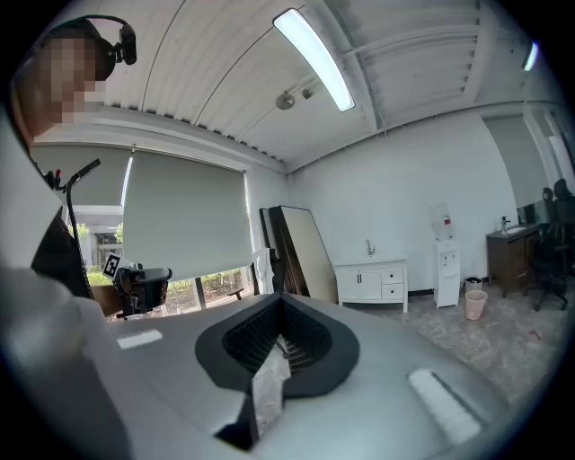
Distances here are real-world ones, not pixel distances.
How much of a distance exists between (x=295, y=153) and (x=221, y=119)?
1557 mm

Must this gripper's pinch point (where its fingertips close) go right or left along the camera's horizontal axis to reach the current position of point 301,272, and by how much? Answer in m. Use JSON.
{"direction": "right", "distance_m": 0.225}

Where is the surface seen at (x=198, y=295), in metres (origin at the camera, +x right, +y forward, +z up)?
(-1.141, 1.475, -0.880)

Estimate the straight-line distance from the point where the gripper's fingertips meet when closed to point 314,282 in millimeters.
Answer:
2031

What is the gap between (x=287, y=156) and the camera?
2.69 meters

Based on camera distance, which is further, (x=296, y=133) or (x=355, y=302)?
(x=296, y=133)

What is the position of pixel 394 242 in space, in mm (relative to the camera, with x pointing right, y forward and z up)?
(1747, 1834, -237)

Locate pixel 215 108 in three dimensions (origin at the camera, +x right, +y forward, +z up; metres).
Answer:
(-0.902, 1.277, 1.519)

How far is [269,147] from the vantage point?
2321 mm

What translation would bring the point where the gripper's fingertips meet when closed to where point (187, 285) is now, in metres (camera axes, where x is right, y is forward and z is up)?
(-1.290, 1.368, -0.708)

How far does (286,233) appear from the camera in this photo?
2044mm

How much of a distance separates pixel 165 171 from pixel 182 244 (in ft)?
3.36

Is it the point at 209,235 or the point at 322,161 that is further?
the point at 322,161

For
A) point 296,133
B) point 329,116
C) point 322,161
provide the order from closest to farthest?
point 329,116, point 296,133, point 322,161

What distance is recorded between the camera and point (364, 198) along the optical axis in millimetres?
2140

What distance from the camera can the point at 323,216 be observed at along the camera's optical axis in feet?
8.63

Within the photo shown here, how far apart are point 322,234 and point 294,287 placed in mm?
1202

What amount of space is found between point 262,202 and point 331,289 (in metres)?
1.96

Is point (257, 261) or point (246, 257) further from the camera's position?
point (246, 257)

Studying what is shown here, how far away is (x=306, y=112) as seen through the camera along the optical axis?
5.296ft

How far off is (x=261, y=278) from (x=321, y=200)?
1.85m

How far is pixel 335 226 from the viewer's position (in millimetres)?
2481

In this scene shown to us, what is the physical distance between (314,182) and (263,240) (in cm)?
159.8

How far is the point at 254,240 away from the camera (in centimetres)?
224.0

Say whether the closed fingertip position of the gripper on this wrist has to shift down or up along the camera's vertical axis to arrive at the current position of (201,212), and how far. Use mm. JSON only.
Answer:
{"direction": "up", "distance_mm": 263}

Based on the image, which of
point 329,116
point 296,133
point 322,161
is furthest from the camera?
point 322,161

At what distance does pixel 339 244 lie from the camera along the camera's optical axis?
2.44 m
